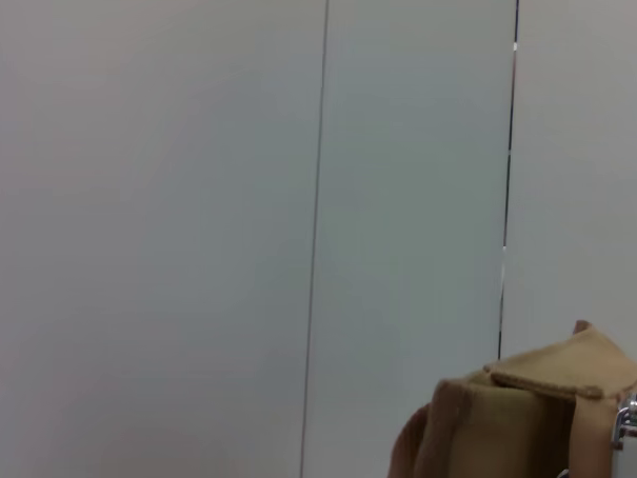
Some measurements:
Estimate the camera's range to the surface at 272,230. Use a full sentence.
Answer: Judging by eye, the surface at 272,230 is 0.524 m from the camera.
More than 0.3 m between the camera and the surface at 207,125?
Answer: Yes.
camera to the surface at 392,137 distance pls
Use a full sentence.
Answer: Along the camera's viewing axis, the surface at 392,137 is 0.651 m out.
The surface at 362,216 is less than 0.31 m from camera, true?
Answer: No.
Could you work out the distance between the surface at 392,137 and the surface at 381,316? Use a full sentence.
Answer: distance from the surface at 392,137 to the surface at 381,316 is roughly 0.181 m
From the camera's point of view, is the surface at 381,316 more than 1.2 m away?
Answer: No.
The surface at 403,238 — depth? Use a full sentence.
Answer: The camera is separated from the surface at 403,238 by 0.674 m.
